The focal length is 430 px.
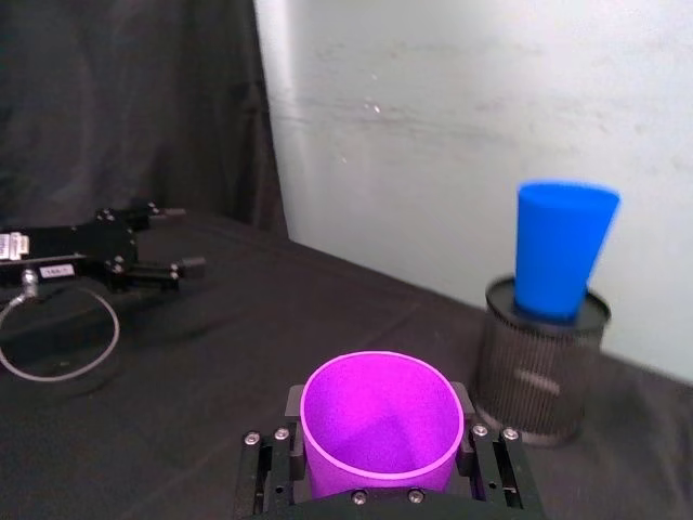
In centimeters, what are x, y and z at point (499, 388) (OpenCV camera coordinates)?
(11.4, 9.5, 31.6)

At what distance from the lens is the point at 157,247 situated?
66.6cm

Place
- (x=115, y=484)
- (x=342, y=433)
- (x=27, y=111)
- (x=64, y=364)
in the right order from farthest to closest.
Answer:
(x=27, y=111), (x=64, y=364), (x=115, y=484), (x=342, y=433)

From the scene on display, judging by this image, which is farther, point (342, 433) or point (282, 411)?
point (282, 411)

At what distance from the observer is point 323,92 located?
0.93 metres

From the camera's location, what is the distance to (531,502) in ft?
0.38

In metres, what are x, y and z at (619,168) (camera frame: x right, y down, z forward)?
(0.396, -0.133, 0.611)

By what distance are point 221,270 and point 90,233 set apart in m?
0.24

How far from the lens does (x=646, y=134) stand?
57.8cm

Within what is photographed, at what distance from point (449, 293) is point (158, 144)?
645 mm

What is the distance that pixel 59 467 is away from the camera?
292 millimetres

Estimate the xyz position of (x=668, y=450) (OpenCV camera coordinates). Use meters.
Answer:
(0.232, 0.137, 0.305)

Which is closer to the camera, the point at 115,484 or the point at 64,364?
the point at 115,484

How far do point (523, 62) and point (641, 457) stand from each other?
0.57 m

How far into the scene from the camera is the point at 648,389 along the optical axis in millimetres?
363

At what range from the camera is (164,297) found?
0.52 meters

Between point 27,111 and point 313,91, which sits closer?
point 27,111

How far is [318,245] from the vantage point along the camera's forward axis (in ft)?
3.59

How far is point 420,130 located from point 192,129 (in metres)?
0.45

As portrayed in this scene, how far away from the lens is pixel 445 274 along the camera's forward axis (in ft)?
2.85

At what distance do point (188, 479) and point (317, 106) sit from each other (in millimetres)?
828

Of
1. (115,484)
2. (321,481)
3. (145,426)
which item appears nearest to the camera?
(321,481)

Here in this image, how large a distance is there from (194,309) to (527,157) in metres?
0.56
